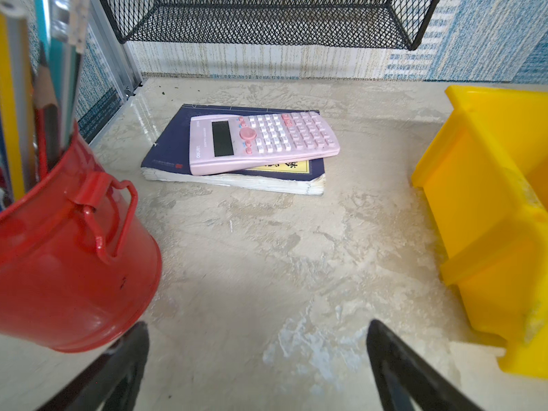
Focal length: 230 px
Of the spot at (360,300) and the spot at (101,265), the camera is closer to the spot at (101,265).
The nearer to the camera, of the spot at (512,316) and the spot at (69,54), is the spot at (69,54).
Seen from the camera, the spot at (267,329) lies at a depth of 15.9 centimeters.
